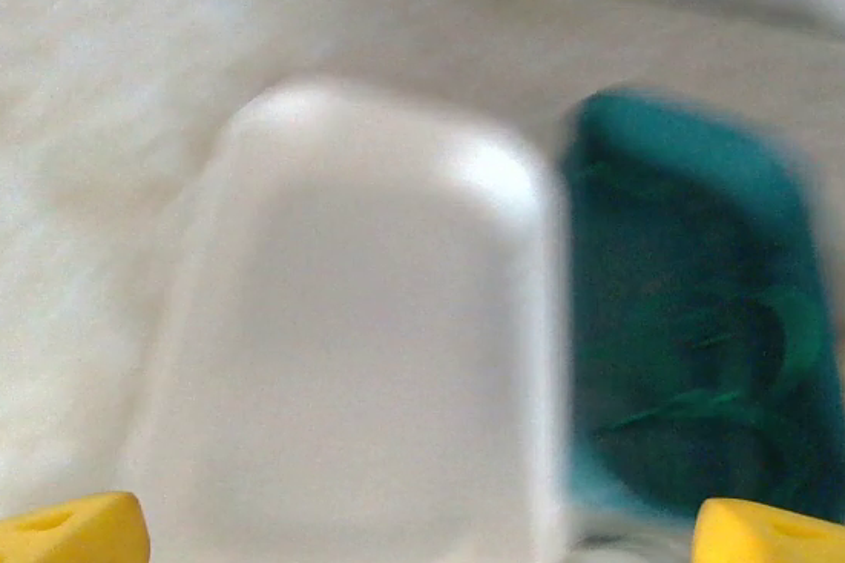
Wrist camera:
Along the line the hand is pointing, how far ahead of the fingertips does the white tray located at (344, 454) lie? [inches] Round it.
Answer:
6 in
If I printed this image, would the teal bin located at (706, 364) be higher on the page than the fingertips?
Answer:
Yes
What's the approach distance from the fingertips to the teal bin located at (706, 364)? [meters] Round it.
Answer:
0.25 m
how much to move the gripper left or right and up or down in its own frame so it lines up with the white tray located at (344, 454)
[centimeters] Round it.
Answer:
Left: 4 cm, then down: 12 cm
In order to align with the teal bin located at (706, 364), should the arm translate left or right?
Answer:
Right
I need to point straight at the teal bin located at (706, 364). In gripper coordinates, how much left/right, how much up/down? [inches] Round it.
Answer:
Right: 7 in, then down: 5 in
